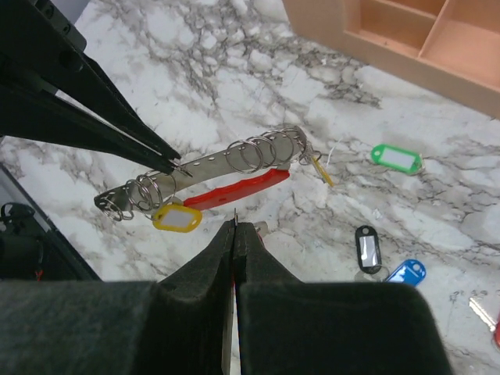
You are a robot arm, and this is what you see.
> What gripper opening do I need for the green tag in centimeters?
That'd be about 2.2 cm.
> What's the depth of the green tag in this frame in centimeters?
The camera is 31.3 cm from the green tag.
